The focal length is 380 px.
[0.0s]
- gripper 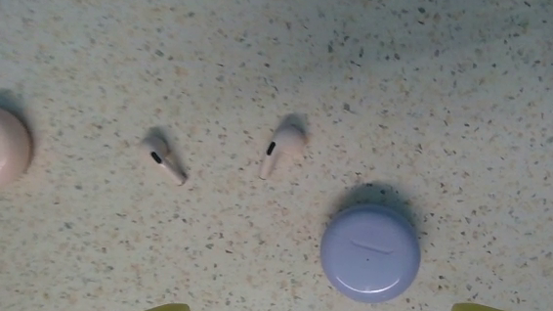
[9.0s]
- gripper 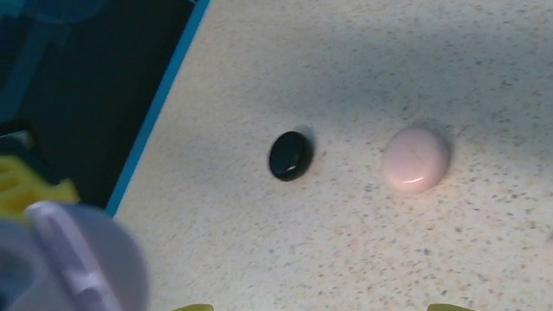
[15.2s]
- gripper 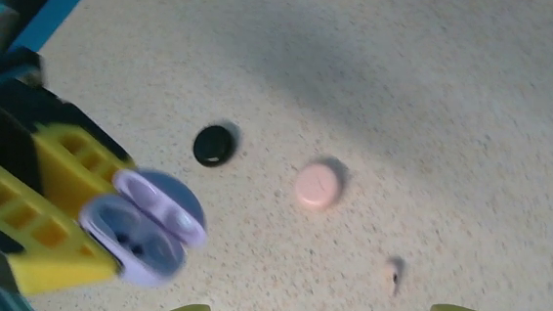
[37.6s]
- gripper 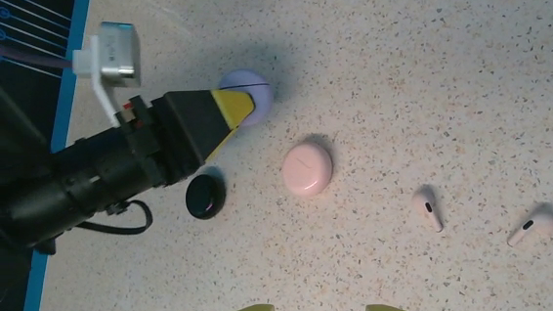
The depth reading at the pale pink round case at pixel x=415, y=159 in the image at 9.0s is 26.9 centimeters.
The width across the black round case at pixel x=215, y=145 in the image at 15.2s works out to 4.6 centimeters.
